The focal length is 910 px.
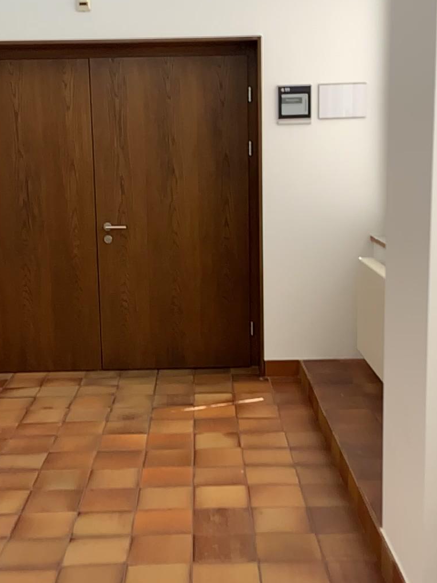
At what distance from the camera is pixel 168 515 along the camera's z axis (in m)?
3.83

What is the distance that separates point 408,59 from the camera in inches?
108

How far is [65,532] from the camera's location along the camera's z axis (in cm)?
366

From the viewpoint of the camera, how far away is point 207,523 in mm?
3741

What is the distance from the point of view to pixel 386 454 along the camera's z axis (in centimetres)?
298

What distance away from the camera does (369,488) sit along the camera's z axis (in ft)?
13.1

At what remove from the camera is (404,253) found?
2.92 m

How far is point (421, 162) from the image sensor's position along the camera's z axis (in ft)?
9.02

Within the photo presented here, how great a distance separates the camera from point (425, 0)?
2.61 m
